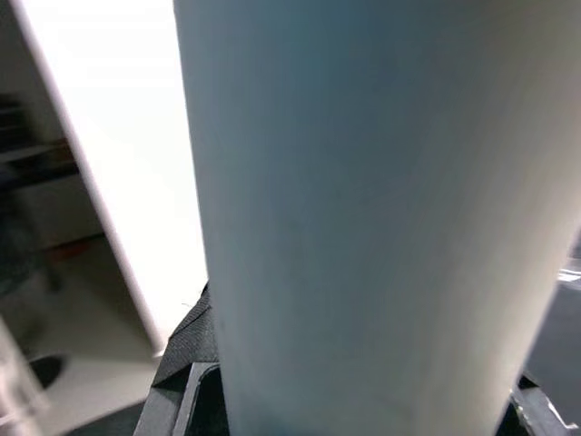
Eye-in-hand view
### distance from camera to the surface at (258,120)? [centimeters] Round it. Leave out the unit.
5

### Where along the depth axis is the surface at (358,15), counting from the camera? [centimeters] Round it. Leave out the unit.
4

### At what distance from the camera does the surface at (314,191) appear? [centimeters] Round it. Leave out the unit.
5

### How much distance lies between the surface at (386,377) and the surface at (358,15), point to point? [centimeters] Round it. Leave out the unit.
5

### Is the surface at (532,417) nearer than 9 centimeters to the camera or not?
Yep.

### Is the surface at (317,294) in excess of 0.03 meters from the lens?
Yep.

